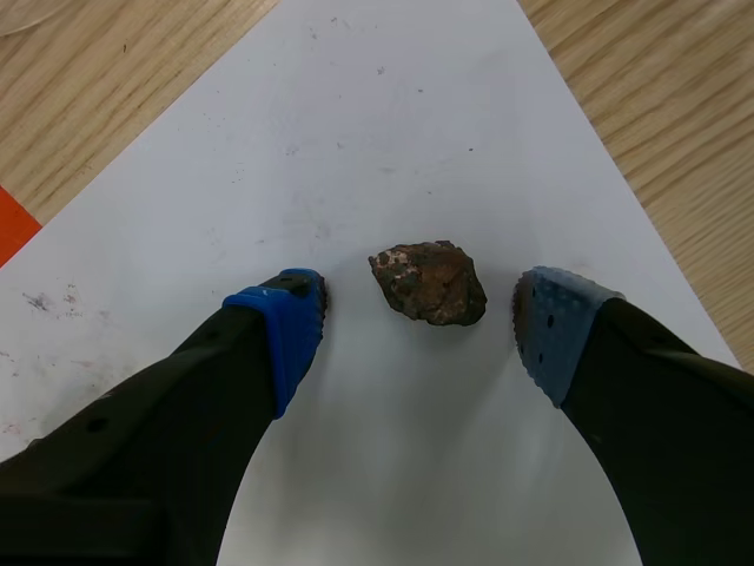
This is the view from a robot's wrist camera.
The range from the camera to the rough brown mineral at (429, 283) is 3.8 inches.
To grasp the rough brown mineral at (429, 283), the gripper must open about 0.8 inches.
